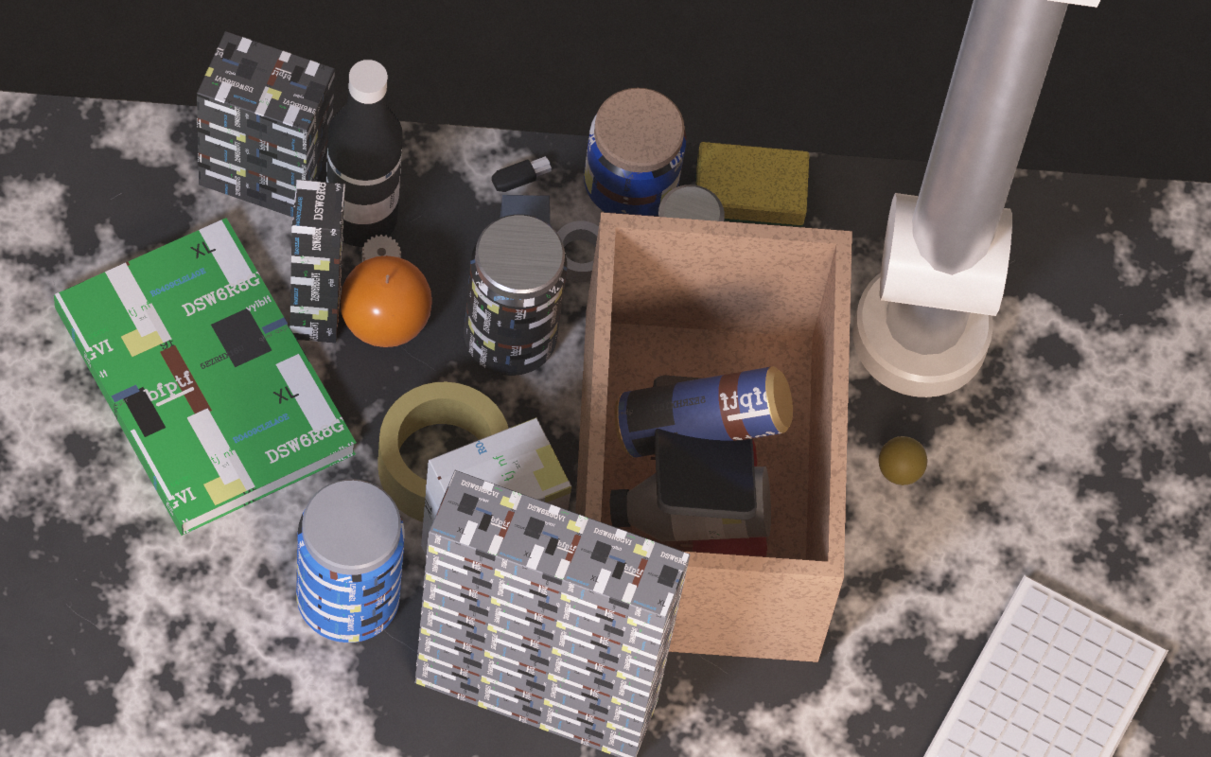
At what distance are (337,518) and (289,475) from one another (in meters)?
0.167

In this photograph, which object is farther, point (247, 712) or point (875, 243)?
point (875, 243)

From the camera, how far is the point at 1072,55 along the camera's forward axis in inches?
181.50

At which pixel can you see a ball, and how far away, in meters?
(903,460), 3.541 meters

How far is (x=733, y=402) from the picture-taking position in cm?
342.8

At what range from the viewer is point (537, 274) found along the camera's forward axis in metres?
3.464

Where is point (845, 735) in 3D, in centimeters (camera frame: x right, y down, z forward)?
(19.0, 28.3, 347.3)

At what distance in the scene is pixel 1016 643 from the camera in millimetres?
3500

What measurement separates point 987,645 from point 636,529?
29.7cm

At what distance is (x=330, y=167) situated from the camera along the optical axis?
3.546m

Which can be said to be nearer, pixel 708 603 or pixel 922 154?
pixel 708 603

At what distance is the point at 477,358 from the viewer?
358.2 centimetres

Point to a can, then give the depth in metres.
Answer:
[706, 409], 3.436 metres

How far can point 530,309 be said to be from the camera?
3.480m

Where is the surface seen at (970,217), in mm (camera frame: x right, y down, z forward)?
(281, -124, 3378)

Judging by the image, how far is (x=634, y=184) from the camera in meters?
3.599

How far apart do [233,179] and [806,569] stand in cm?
61.7

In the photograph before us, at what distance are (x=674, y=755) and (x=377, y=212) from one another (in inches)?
20.15

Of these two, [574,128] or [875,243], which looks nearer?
[875,243]
